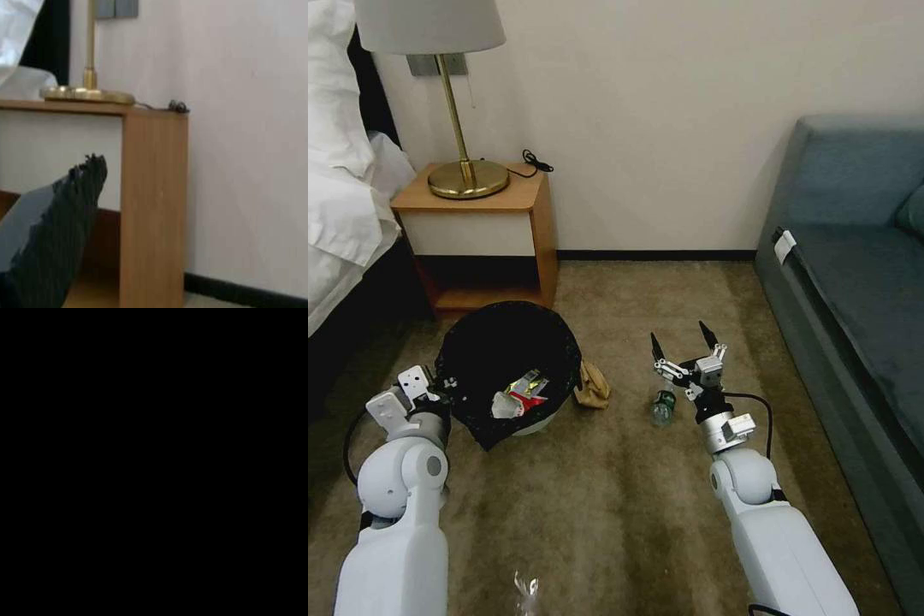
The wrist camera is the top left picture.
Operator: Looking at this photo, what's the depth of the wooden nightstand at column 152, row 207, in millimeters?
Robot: 779 mm
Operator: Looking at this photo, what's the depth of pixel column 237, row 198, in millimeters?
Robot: 952 mm
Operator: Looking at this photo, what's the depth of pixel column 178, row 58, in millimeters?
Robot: 1046 mm
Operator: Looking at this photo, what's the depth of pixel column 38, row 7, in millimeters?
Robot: 1127 mm
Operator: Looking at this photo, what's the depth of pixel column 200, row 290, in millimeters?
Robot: 1004 mm
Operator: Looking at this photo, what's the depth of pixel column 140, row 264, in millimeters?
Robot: 737 mm
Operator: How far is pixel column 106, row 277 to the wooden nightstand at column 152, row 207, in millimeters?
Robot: 296 mm
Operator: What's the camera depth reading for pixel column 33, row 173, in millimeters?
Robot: 780 mm
